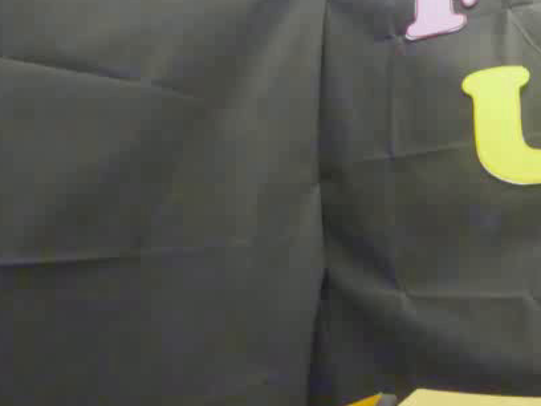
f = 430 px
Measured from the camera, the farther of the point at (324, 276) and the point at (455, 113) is the point at (324, 276).
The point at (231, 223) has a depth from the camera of 1.31m.
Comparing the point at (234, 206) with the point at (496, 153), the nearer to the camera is the point at (496, 153).
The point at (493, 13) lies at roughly 0.99m from the camera.
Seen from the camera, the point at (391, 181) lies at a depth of 1.22m.
